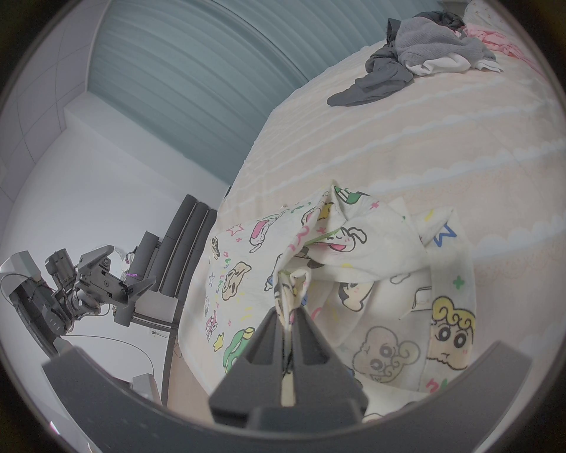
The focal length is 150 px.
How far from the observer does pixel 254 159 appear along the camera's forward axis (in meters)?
0.556

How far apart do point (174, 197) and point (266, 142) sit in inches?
69.10

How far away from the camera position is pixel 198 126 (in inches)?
55.08

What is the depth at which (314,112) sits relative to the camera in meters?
0.379

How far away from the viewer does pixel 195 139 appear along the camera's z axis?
1535 mm

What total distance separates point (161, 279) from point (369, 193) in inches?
73.48

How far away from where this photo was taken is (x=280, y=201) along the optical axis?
0.879 feet

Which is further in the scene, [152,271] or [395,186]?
[152,271]

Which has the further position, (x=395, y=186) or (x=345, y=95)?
(x=345, y=95)

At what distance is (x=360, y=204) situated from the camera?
0.110 m

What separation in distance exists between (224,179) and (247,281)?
2.256 meters

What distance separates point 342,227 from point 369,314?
0.069m

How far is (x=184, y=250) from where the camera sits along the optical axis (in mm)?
1550

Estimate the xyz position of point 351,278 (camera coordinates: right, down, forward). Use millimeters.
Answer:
(47, 36, 96)

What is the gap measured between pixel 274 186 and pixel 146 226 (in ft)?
6.292

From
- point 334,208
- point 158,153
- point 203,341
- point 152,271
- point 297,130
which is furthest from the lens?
point 158,153

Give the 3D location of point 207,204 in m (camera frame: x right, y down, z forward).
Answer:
(-1.002, -0.297, 1.911)

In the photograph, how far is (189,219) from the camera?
170.1cm

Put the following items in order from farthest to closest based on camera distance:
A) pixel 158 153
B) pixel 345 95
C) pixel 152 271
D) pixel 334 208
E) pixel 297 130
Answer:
pixel 158 153
pixel 152 271
pixel 297 130
pixel 345 95
pixel 334 208

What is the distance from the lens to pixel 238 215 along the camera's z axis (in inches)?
15.11

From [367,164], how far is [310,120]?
0.299 m

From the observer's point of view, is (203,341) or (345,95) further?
(345,95)

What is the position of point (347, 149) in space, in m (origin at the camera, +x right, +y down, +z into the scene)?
(0.098, -0.117, 0.206)
